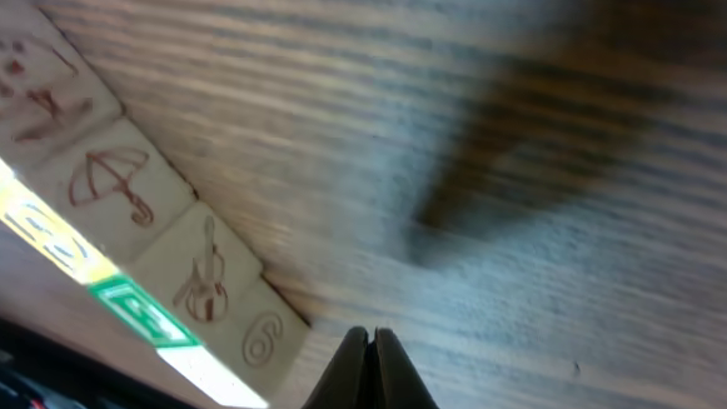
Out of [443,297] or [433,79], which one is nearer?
[433,79]

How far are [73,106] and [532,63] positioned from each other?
0.338 feet

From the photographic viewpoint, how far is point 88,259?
0.10 meters

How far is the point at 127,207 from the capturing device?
0.10m

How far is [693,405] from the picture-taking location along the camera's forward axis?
9.5cm

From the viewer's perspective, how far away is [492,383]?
0.12 meters

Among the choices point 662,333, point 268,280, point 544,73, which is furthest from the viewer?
point 268,280

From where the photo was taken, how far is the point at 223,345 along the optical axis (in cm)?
11.6

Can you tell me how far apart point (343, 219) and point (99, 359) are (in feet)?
1.02

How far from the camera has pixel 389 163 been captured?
0.08m

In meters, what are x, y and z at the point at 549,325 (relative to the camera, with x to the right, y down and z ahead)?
(0.045, 0.029, 0.097)

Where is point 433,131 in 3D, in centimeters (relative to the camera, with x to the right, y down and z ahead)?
(1.3, -1.4, 7.6)

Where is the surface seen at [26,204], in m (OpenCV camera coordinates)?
(-0.078, 0.000, 0.095)

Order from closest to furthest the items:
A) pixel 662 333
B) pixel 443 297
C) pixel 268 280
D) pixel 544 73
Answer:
pixel 544 73 < pixel 662 333 < pixel 443 297 < pixel 268 280

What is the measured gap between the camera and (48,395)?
1.037 feet

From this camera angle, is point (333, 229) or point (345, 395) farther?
point (333, 229)

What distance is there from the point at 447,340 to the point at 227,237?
0.07 metres

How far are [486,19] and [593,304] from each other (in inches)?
2.55

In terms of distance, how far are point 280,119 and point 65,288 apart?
21.6 centimetres

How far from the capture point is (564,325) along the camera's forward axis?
0.311 feet

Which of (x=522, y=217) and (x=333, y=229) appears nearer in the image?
(x=522, y=217)

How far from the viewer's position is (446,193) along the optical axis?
0.08 m

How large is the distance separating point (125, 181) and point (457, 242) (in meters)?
0.09
